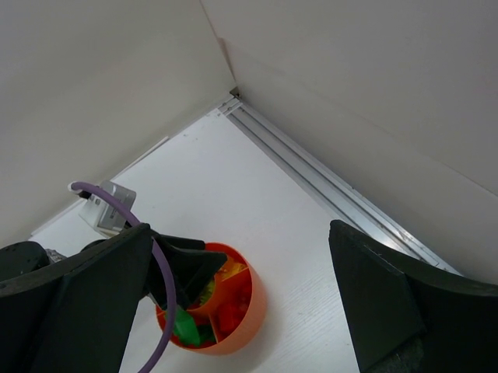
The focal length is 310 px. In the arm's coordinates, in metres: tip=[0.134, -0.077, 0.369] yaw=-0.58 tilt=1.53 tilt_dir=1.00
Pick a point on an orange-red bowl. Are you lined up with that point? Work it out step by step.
Orange-red bowl: at (243, 330)
Spot straight below the gripper: (333, 353)
Error right in the picture ≈ -0.101 m
Error up in the picture ≈ 0.021 m
Picture right, in the arm's axes = (cos(yaw), sin(yaw)) = (cos(-0.58), sin(-0.58)) = (0.836, -0.548)
Picture up, in the arm's axes = (-sin(yaw), cos(yaw)) = (0.548, 0.836)
Move = error right · picture right + error up · picture up = -0.101 · (0.836, -0.548) + 0.021 · (0.548, 0.836) = (-0.073, 0.073) m
Goal = tip + move = (0.134, -0.077) + (-0.073, 0.073) = (0.061, -0.004) m
Distance to move = √((-0.073)² + 0.073²) = 0.103 m
Lined up (within 0.02 m)? 0.103 ≥ 0.02, so no
